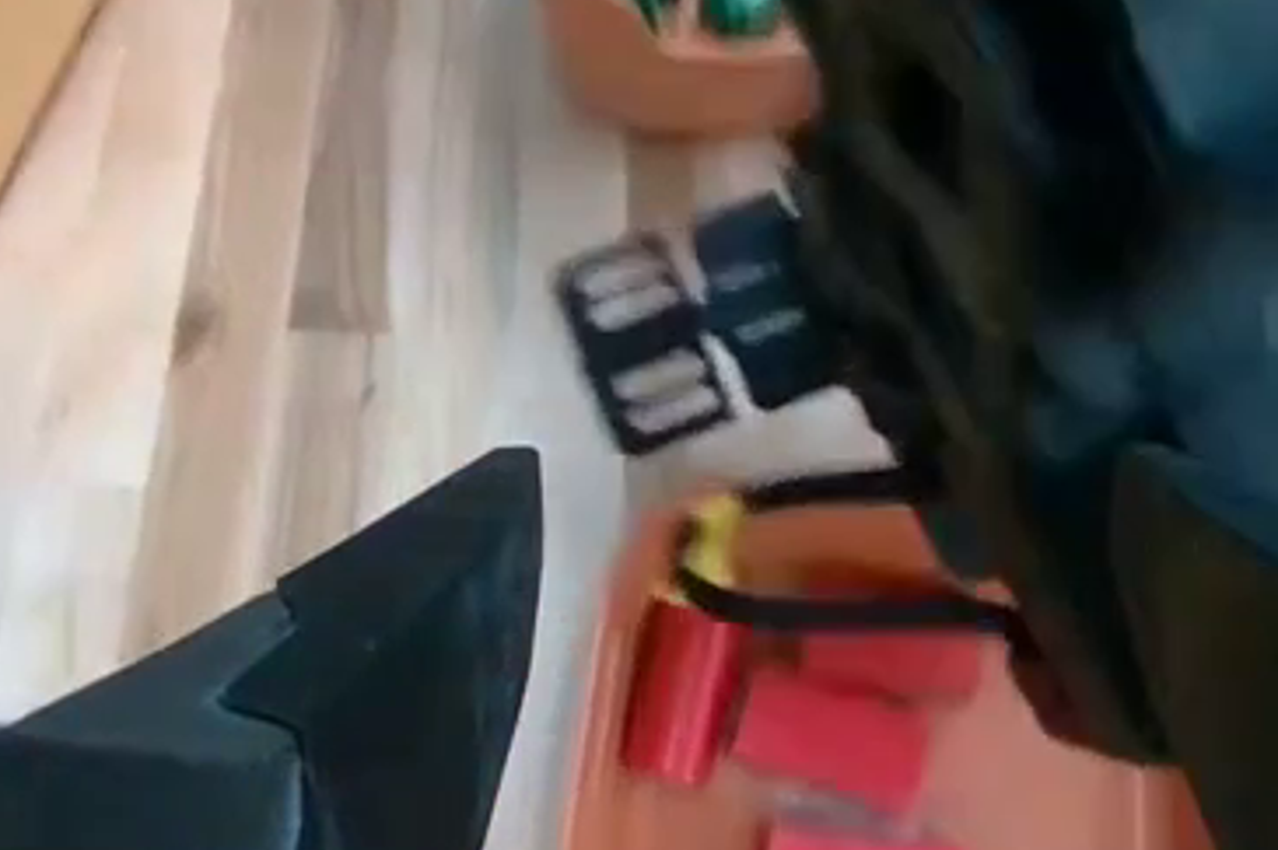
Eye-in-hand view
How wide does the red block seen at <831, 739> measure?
3.0 cm

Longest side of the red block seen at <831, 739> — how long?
5.8 cm

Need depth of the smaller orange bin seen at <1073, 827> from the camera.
37.6 cm

